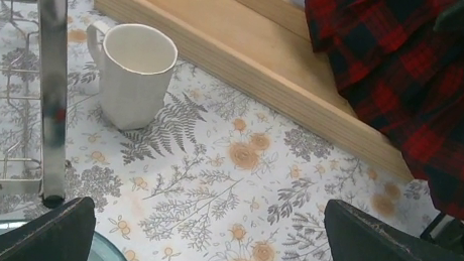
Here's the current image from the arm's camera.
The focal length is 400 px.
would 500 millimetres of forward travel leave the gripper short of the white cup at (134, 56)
No.
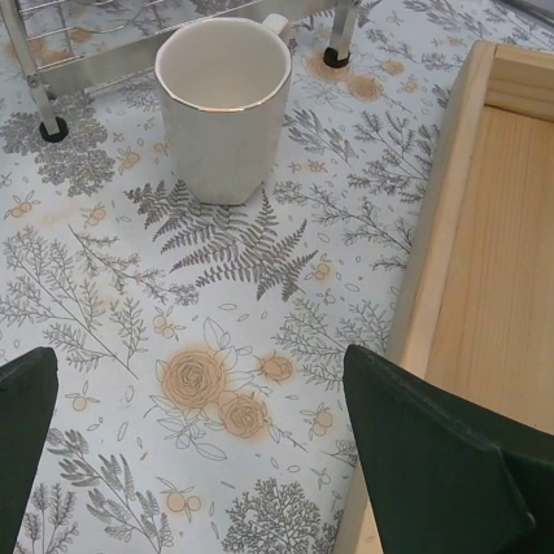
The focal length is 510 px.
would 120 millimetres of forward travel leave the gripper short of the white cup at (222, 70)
Yes.
